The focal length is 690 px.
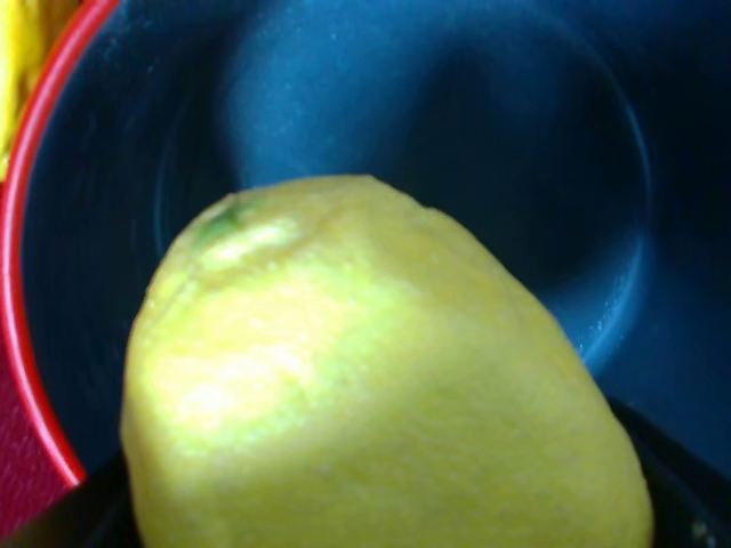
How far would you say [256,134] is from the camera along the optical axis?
175 millimetres

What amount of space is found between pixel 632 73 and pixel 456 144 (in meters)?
0.045

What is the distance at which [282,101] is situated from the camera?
0.174 meters

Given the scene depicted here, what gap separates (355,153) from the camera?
177 millimetres

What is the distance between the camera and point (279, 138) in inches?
6.92

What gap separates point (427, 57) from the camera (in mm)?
173

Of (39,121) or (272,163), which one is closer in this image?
(39,121)

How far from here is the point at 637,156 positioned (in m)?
0.179

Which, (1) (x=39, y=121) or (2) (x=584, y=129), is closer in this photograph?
(1) (x=39, y=121)

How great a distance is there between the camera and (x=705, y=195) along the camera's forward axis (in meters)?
0.163

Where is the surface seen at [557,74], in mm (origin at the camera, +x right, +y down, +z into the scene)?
(49, -49, 175)

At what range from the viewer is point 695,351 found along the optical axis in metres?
0.156

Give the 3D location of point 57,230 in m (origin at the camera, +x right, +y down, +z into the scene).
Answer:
(-0.056, -0.007, 0.129)

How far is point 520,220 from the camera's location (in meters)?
0.181

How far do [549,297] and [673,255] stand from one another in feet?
0.102

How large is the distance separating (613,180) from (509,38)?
4.5cm

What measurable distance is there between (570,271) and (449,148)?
4.5 centimetres

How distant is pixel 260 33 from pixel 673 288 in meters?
0.117

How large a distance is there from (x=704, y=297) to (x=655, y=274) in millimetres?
19

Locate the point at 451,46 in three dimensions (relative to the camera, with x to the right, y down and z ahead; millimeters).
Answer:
(22, -55, 173)
